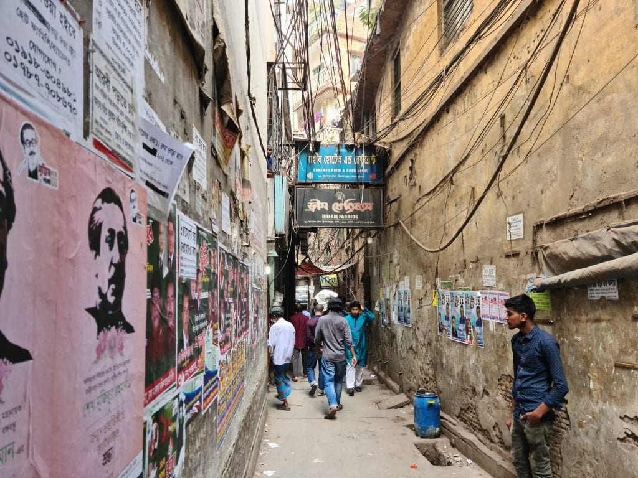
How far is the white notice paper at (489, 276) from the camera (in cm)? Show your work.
Endpoints: (489, 264), (489, 287)
Actual span ≈ 27.8 cm
Span in pixels = 287 - 264 = 23 px
Focal length ≈ 440 px
Depth = focal length · actual span / span in pixels = 440 · 27.8 / 23 = 531.8 cm
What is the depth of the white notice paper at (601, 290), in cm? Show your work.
Endpoints: (587, 290), (618, 290)
Actual span ≈ 24.8 cm
Span in pixels = 618 - 587 = 31 px
Depth = focal length · actual span / span in pixels = 440 · 24.8 / 31 = 352.0 cm
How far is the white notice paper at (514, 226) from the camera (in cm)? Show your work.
Endpoints: (515, 214), (515, 239)
Actual span ≈ 28.0 cm
Span in pixels = 239 - 214 = 25 px
Depth = focal length · actual span / span in pixels = 440 · 28.0 / 25 = 492.8 cm
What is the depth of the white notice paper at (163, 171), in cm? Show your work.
Endpoints: (164, 131), (164, 213)
Actual span ≈ 31.4 cm
Span in pixels = 213 - 131 = 82 px
Depth = focal length · actual span / span in pixels = 440 · 31.4 / 82 = 168.5 cm
